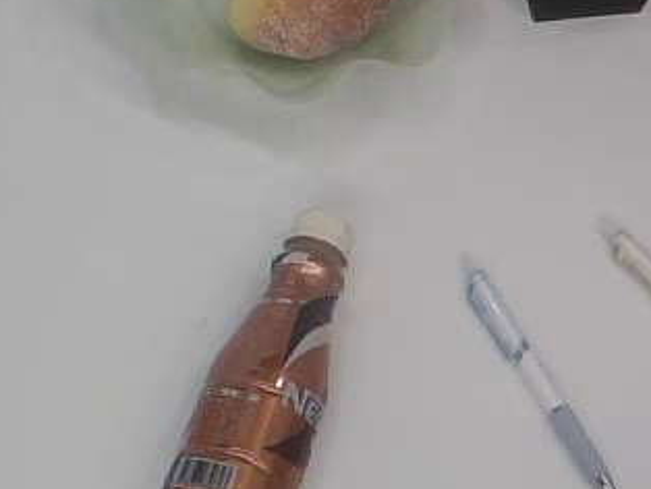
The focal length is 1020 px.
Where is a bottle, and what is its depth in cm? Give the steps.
Position in the image: (235, 475)
Opposite edges: (216, 360), (327, 396)
Span in the image = sqrt((327 - 216)**2 + (396 - 360)**2) = 117 px
True span ~ 5.3 cm
Distance = focal length * true span / span in the image = 1020 * 5.3 / 117 = 46.2 cm
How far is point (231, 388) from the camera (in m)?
0.448
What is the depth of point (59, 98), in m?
0.551
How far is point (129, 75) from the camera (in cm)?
56.3
